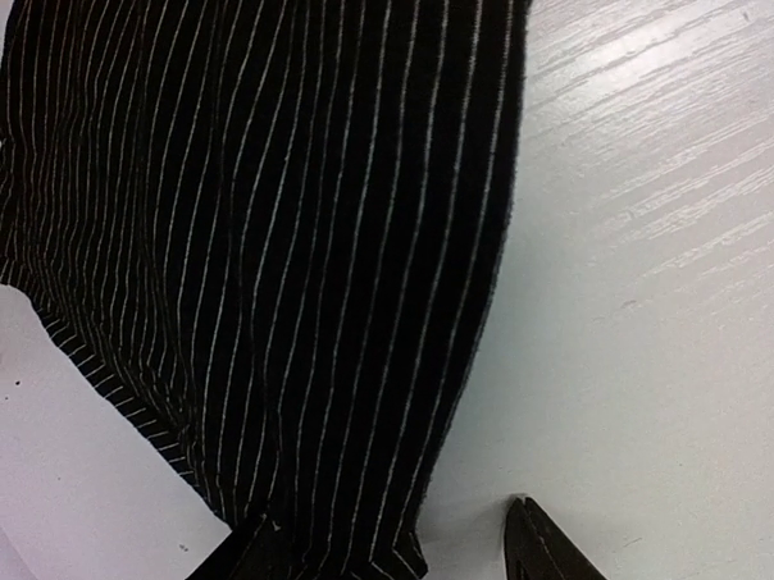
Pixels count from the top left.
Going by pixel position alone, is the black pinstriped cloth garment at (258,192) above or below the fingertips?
above
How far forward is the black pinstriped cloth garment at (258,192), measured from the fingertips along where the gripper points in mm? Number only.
27
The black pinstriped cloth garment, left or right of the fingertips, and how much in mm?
left: 29
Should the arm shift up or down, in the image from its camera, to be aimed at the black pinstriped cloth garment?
up
